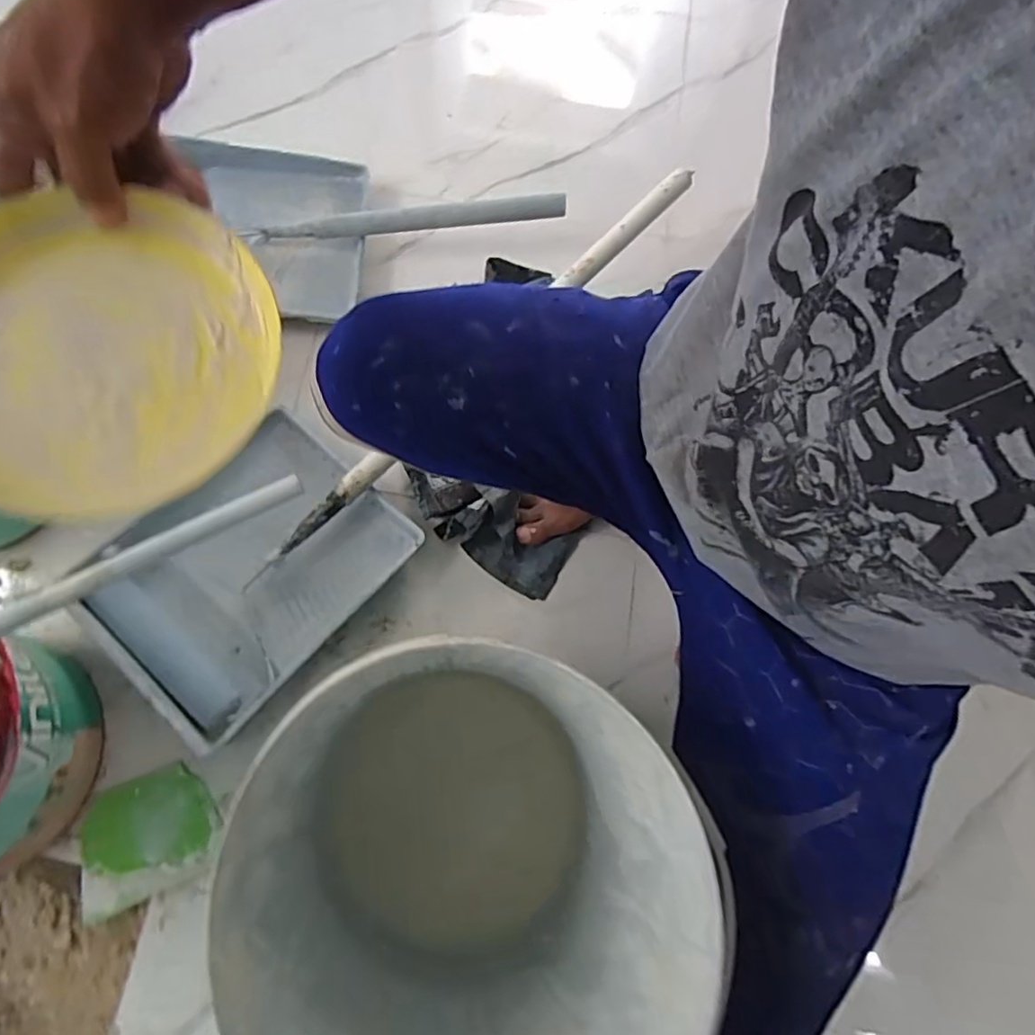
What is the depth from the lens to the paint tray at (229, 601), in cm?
76.5
